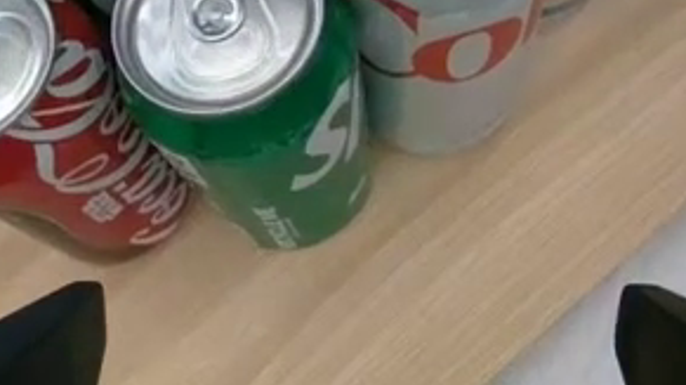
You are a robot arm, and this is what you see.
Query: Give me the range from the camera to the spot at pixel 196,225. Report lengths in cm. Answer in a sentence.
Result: The spot at pixel 196,225 appears at a camera distance of 29.4 cm.
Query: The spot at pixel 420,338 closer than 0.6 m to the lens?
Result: Yep.
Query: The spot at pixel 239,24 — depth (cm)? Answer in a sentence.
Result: The camera sees the spot at pixel 239,24 at a depth of 18.3 cm.
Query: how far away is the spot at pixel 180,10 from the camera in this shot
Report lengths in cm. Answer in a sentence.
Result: Along the camera's viewing axis, the spot at pixel 180,10 is 18.6 cm out.
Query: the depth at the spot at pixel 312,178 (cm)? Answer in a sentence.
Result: The spot at pixel 312,178 sits 22.0 cm from the camera.
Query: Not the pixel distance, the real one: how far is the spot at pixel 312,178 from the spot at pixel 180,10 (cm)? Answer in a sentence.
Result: As the crow flies, the spot at pixel 312,178 to the spot at pixel 180,10 is 6.2 cm.
